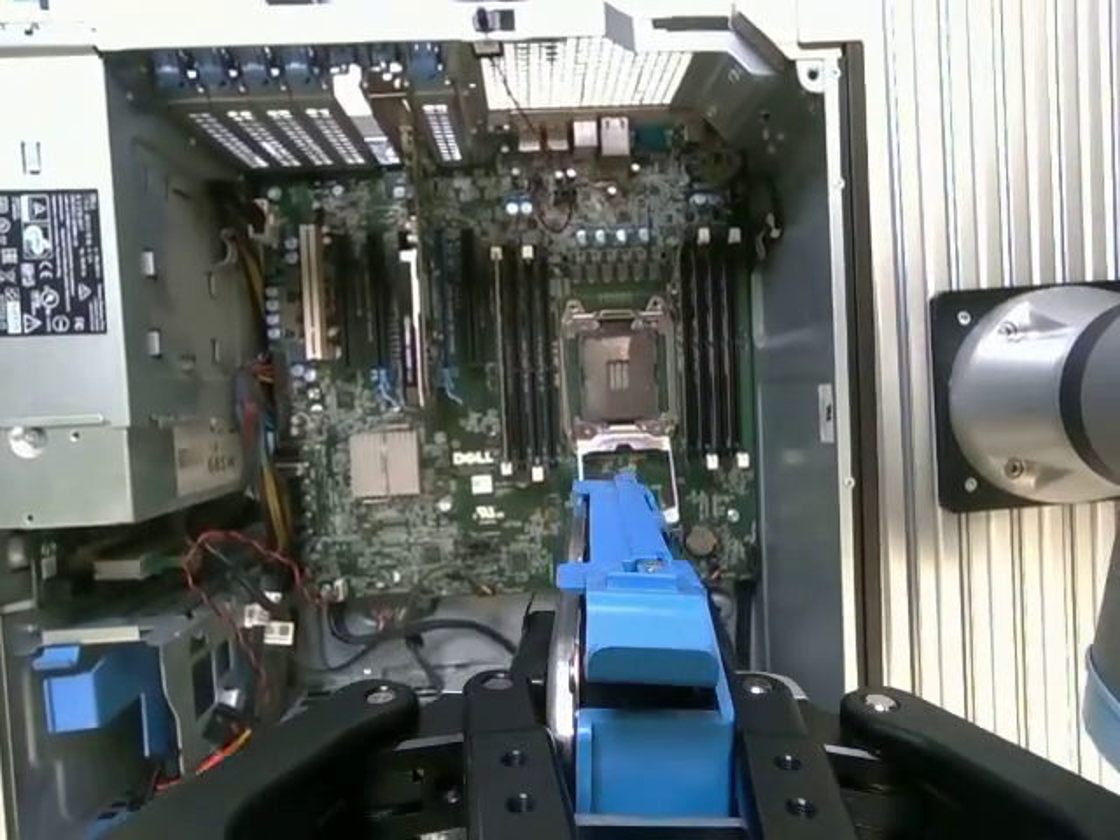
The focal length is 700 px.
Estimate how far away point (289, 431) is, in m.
0.458
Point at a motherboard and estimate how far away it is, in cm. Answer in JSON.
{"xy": [522, 324], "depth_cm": 46.1}
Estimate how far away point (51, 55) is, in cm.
29.8
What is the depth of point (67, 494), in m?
0.312
